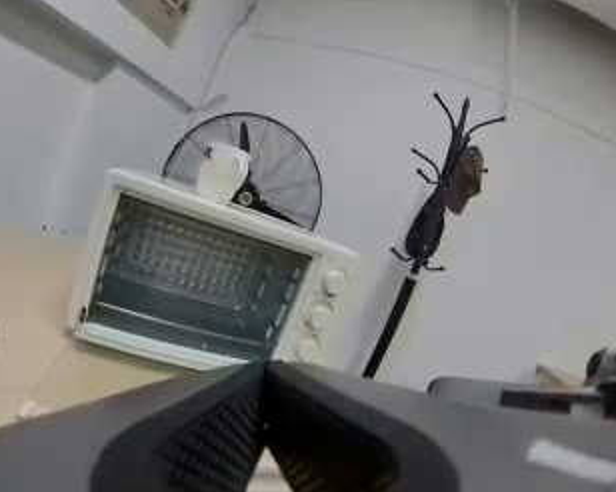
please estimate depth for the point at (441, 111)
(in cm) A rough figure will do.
156
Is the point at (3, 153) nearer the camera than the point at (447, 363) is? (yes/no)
yes
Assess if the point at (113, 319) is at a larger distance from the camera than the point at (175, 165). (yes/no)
no
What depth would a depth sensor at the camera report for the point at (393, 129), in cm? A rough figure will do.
160
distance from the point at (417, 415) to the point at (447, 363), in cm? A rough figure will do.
176
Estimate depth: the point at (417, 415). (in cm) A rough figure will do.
7
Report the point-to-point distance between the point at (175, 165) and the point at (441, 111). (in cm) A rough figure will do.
143
